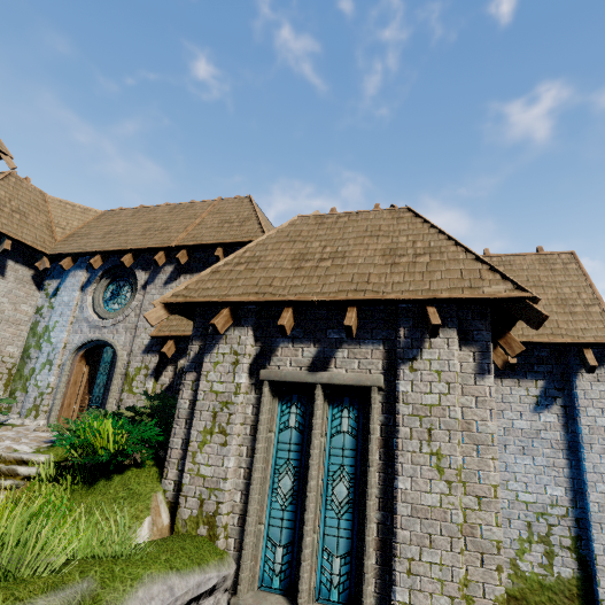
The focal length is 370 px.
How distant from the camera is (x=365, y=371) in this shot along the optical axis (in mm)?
6555

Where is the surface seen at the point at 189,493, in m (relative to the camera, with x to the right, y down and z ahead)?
(-2.00, 3.43, 6.63)

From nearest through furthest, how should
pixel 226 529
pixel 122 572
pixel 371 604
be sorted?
pixel 122 572 < pixel 371 604 < pixel 226 529

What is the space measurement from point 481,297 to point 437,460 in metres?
2.68

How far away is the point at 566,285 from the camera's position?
9.23 m

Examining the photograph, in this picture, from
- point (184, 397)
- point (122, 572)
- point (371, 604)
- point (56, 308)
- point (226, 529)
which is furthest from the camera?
point (56, 308)

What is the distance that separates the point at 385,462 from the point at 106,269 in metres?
11.9

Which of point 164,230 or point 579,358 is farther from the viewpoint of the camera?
point 164,230

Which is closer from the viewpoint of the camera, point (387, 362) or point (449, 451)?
point (449, 451)

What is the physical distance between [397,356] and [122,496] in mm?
5649

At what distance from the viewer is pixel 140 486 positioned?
23.0ft

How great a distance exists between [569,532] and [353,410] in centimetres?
538

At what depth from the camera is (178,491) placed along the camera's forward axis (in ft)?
22.7

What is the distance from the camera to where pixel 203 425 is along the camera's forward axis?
22.9 ft

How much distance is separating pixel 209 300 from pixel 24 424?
9.15 meters

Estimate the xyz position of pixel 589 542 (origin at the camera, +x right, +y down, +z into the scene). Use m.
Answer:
(5.78, 4.83, 6.92)

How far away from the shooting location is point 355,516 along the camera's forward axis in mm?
5953

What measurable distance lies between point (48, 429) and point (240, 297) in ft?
26.1

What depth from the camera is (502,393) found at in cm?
833

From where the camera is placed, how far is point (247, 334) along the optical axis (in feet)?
24.1

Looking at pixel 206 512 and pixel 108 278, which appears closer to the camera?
pixel 206 512

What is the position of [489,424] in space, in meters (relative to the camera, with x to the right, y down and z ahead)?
(3.00, 1.95, 5.64)

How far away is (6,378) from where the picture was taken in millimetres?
13194
